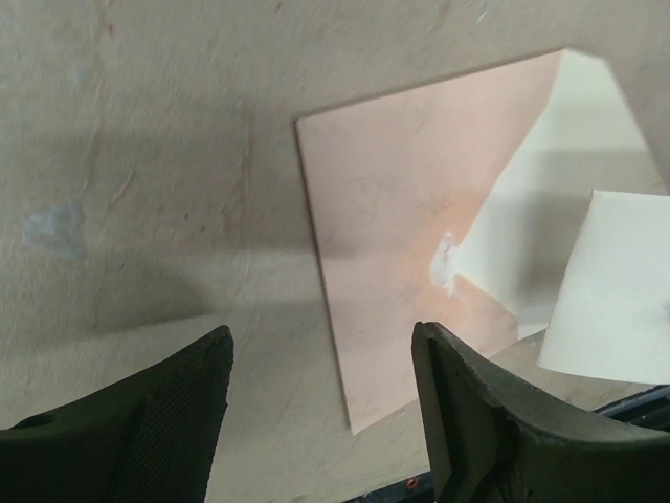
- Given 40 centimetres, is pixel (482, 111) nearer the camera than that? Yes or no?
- Yes.
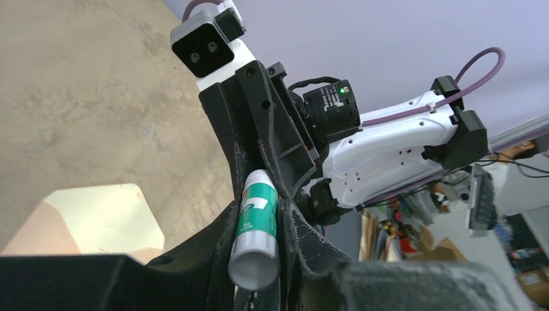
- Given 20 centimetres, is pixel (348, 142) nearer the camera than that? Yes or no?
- No.
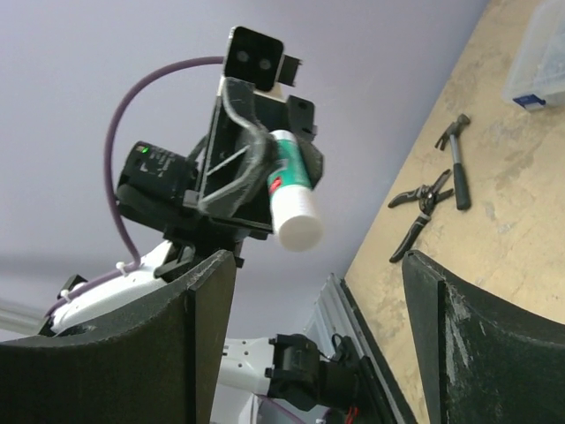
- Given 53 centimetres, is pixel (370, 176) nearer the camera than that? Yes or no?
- No.
